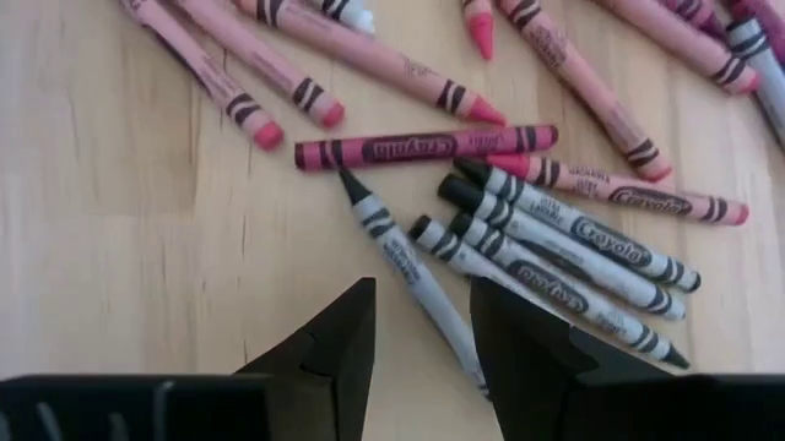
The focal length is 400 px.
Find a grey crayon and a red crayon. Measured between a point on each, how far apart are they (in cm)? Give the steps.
Grey crayon: pixel (475, 201), depth ≈ 11.8 cm
Red crayon: pixel (361, 152), depth ≈ 11.7 cm
Offset across the image ≈ 3.6 cm
Depth offset = 11.8 - 11.7 = 0.1 cm
Straight-line distance = sqrt(offset across the image^2 + depth offset^2) = sqrt(3.6^2 + 0.1^2) = 3.6 cm
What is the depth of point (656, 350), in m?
0.124
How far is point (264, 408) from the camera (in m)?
0.035
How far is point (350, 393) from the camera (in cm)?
6.9
